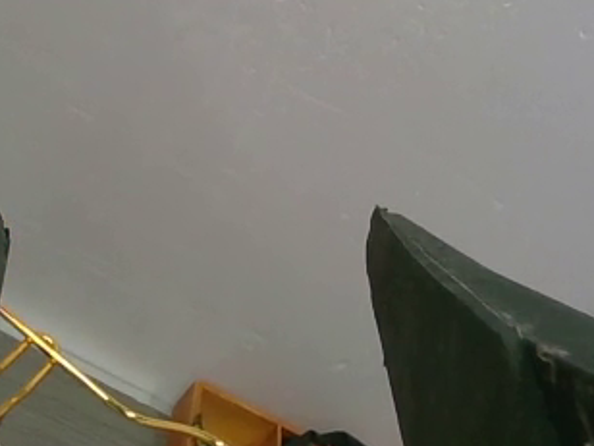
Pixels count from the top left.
Of point <404, 315> and point <0, 56>, the one with the larger depth is point <0, 56>.
Weighing point <369, 134> against point <240, 315> for camera distance, the nearer is point <369, 134>.
A straight line from point <513, 78> to point <404, 315> would be 46.6 cm long.
Seen from the camera, point <130, 41> lies at a depth of 54.2 cm.
